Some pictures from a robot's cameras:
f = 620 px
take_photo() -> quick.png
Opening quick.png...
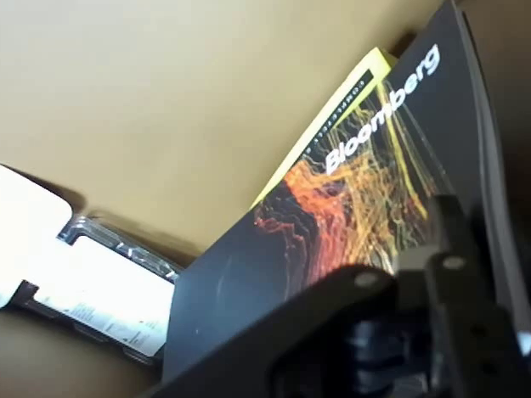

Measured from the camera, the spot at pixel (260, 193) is 44.6 cm away.
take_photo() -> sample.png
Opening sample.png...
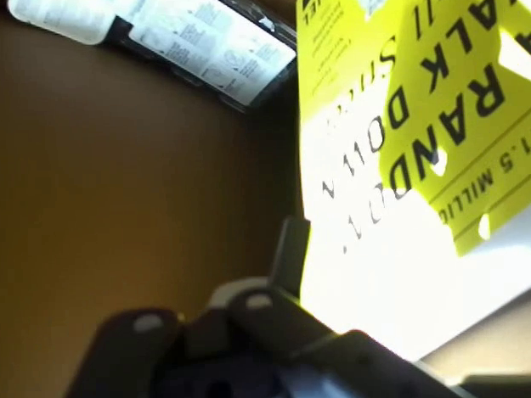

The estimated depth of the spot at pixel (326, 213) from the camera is 22.1 cm.
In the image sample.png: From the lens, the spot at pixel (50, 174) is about 36.7 cm away.
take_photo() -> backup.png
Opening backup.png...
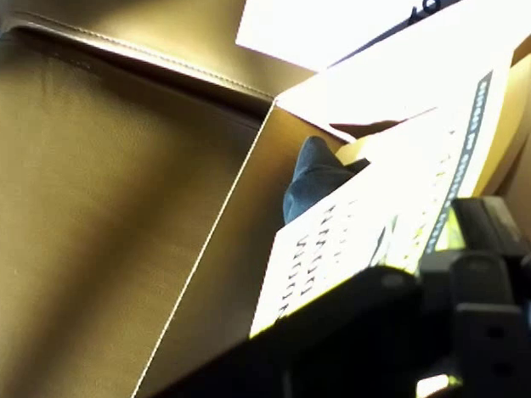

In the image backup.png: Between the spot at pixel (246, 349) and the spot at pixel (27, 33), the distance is 45.7 cm.
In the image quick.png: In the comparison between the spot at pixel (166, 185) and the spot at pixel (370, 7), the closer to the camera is the spot at pixel (370, 7).
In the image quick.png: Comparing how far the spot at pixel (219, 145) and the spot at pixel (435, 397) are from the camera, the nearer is the spot at pixel (435, 397).
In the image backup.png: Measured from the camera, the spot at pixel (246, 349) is 10.3 cm away.
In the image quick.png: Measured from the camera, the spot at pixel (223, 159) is 42.6 cm away.
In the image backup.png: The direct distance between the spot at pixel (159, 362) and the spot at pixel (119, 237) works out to 9.9 cm.
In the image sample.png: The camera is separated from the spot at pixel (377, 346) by 9.4 cm.
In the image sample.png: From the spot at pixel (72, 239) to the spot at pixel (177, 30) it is 15.5 cm.
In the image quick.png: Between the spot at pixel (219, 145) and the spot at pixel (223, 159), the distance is 1.1 cm.
